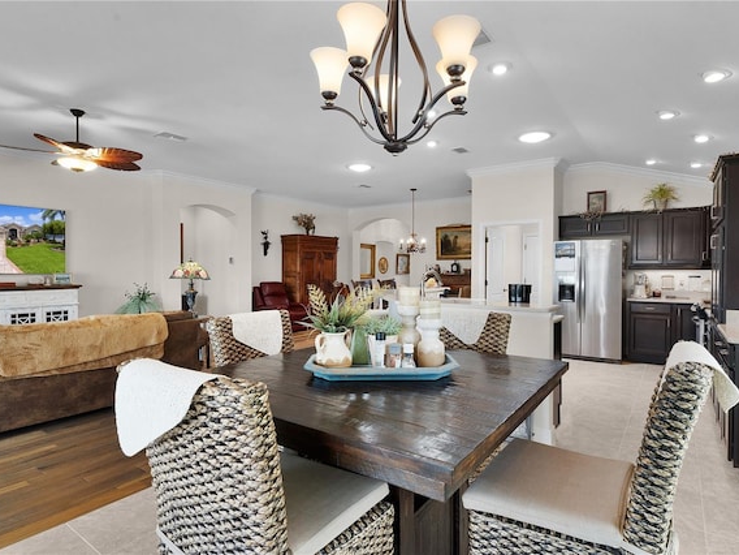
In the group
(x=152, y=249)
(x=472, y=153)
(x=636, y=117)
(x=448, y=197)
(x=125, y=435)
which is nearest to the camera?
(x=125, y=435)

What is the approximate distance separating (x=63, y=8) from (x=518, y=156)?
4810mm

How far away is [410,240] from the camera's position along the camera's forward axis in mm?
8776

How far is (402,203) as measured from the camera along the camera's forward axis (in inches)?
374

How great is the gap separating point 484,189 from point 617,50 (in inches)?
140

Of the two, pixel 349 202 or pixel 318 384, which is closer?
pixel 318 384

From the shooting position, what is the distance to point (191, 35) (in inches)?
109

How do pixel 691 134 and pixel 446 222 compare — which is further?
pixel 446 222

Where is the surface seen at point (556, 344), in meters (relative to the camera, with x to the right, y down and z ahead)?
(1.55, 0.56, 3.52)

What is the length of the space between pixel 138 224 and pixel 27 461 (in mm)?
4425

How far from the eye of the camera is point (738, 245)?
307 centimetres

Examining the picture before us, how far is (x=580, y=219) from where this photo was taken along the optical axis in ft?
20.0

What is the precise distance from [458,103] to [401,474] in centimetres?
175

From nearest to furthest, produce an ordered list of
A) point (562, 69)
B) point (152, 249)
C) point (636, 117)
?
point (562, 69)
point (636, 117)
point (152, 249)

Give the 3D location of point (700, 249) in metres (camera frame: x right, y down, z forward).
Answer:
(4.35, -0.37, 5.51)

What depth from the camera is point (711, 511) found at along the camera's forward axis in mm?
2210

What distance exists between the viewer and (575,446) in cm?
306

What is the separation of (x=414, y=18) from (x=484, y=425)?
237cm

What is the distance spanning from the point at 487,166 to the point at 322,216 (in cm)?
448

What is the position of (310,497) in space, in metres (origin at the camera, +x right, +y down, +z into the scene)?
(-0.18, 0.69, 1.35)

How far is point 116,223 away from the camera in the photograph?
20.9 ft

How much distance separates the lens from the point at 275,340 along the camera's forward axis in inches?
99.4

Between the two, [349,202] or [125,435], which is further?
[349,202]
